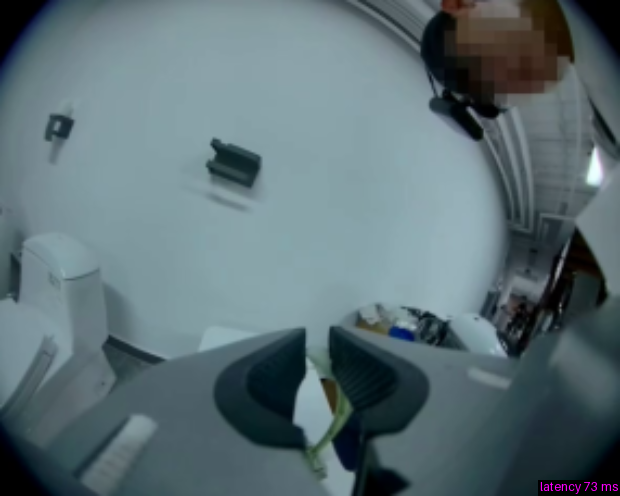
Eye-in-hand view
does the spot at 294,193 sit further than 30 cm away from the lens yes
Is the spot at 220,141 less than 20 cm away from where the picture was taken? no
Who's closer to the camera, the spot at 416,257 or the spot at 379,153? Going with the spot at 379,153.
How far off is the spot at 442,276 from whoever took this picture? Around 98.5 cm.
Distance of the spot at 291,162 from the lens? It's about 56.1 cm away.
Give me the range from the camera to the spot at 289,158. Maybe 55.4 cm.
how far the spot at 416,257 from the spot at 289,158 It's about 87.6 cm.
